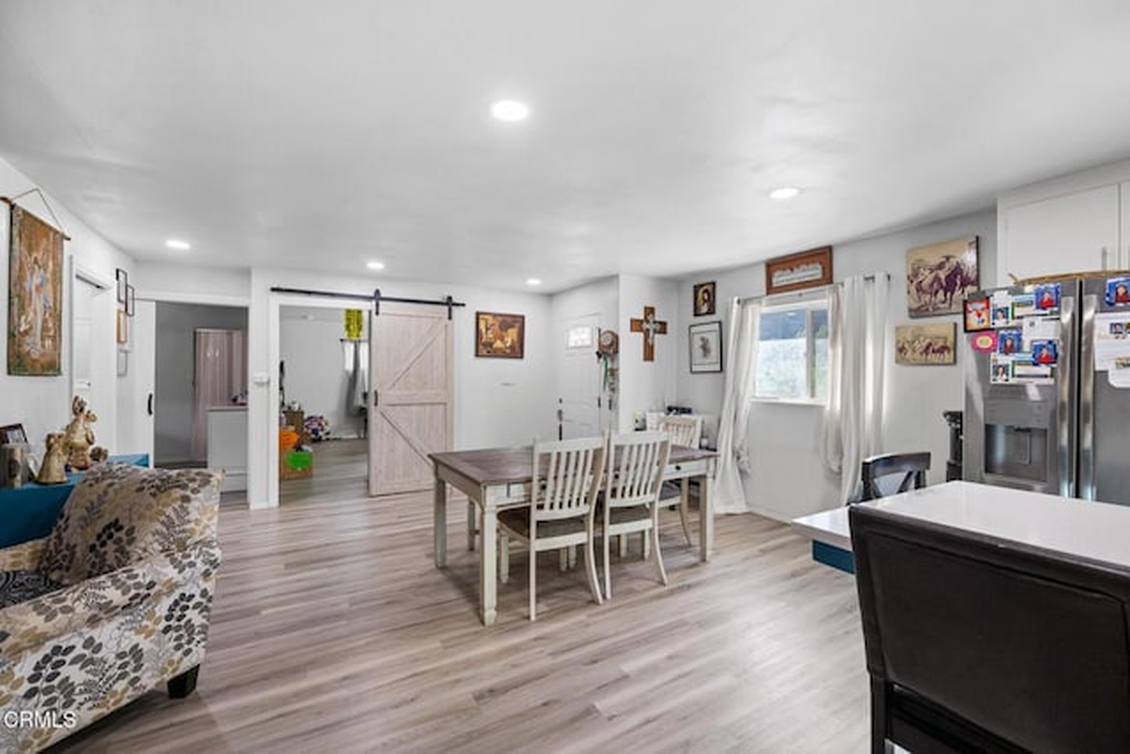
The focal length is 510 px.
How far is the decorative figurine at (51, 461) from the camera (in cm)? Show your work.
Edges: (52, 432), (51, 485)
True span ≈ 25.8 cm
Span in pixels = √((52 − 51)² + (485 − 432)²) = 53 px
Distance = focal length × true span / span in pixels = 510 × 25.8 / 53 = 248.3 cm
